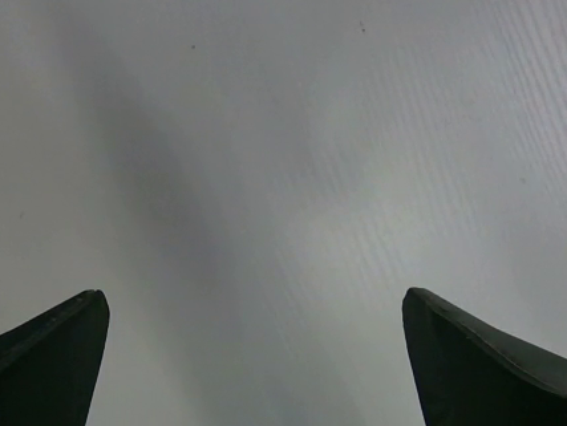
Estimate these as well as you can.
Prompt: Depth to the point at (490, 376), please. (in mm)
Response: 95 millimetres

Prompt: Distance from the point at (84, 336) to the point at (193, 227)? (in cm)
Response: 16.2 centimetres

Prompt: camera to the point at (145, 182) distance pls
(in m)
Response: 0.281 metres

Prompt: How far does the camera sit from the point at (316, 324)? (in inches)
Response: 11.8 inches

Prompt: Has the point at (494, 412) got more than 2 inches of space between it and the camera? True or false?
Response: True

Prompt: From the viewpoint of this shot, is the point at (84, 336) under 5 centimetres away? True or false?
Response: False

